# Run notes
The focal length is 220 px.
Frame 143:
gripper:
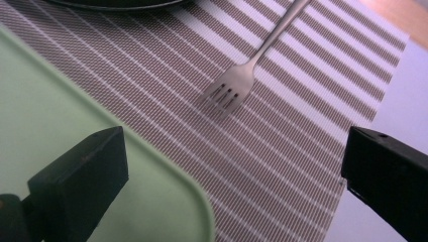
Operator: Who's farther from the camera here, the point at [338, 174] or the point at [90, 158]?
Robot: The point at [338, 174] is further away.
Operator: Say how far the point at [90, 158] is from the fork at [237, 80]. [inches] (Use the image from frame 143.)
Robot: That's roughly 5 inches.
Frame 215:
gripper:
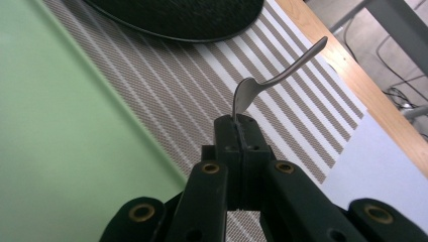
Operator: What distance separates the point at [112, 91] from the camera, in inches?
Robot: Somewhere near 6 inches.
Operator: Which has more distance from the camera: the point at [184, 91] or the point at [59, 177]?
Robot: It would be the point at [184, 91].
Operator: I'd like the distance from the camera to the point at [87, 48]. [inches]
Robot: I'd say 6 inches.
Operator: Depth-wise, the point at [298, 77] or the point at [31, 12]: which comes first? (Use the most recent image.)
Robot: The point at [31, 12] is the nearer one.
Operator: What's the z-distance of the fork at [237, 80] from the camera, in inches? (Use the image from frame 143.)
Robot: It's 6 inches away.
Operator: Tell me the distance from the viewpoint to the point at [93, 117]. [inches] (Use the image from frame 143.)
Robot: About 5 inches.
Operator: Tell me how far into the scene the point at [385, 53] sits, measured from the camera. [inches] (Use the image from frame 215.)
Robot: About 72 inches.
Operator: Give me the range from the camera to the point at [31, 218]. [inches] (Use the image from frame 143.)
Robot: 2 inches, roughly.
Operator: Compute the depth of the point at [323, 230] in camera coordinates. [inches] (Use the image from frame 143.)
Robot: It's 5 inches away.
